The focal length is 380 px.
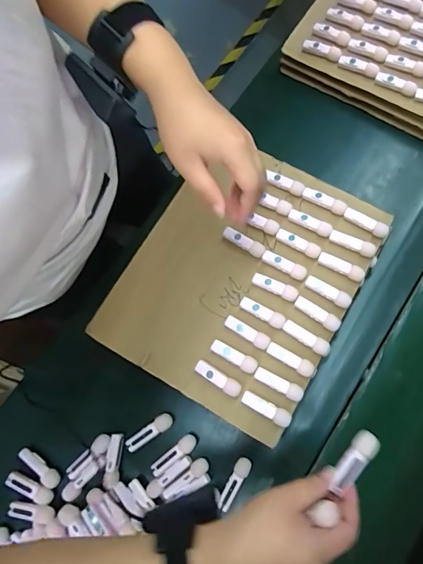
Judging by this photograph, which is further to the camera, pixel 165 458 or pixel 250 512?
pixel 165 458

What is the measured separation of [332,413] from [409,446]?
114mm

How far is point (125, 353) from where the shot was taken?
1.798 feet

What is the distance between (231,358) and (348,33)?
0.543m

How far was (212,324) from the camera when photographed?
0.528 meters

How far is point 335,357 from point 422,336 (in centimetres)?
13.1

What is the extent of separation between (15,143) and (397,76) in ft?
1.778

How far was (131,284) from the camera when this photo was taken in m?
0.581

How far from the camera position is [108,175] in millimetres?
500

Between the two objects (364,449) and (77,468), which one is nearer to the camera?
(364,449)

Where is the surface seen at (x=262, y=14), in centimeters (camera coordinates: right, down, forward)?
(22.9, -111.7, 153.9)

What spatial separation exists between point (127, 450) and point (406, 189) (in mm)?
556

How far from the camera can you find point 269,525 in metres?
0.335

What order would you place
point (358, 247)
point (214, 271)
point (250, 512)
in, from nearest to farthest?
point (250, 512) < point (358, 247) < point (214, 271)

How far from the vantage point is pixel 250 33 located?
5.010 ft

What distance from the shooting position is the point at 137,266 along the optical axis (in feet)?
1.917

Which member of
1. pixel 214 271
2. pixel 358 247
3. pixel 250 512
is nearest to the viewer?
pixel 250 512

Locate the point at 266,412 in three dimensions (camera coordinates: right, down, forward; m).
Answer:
(0.074, 0.161, 0.477)

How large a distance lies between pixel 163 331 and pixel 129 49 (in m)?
0.338

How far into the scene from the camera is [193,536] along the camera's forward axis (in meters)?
0.340

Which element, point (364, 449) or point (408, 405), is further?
point (408, 405)

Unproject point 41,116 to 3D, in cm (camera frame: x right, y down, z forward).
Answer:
(-11.1, -11.5, 28.6)

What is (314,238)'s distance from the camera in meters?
0.520
